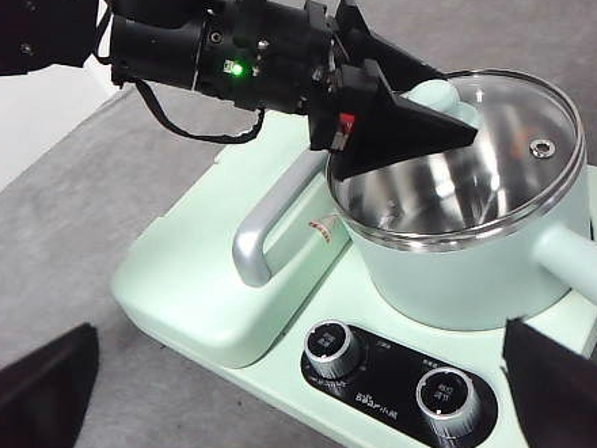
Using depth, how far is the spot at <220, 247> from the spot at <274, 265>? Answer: 6.4 cm
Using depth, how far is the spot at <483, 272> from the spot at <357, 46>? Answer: 15.1 cm
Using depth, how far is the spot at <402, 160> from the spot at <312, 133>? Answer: 5.8 cm
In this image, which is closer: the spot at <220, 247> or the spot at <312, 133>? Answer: the spot at <312, 133>
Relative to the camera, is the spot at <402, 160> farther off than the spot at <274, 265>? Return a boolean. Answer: false
